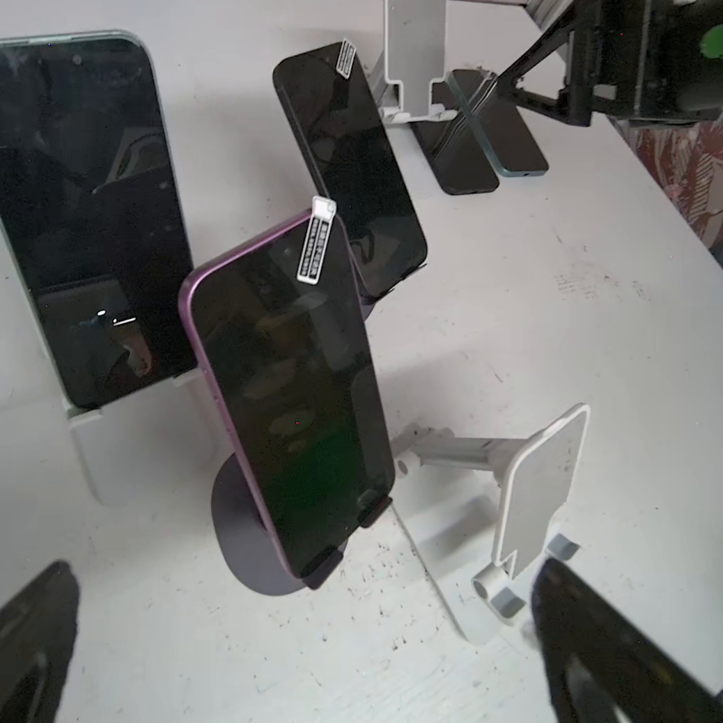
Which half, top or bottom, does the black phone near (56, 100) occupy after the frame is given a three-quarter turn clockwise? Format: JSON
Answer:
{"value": "bottom"}
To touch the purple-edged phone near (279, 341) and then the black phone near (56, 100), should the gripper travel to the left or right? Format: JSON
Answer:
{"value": "left"}
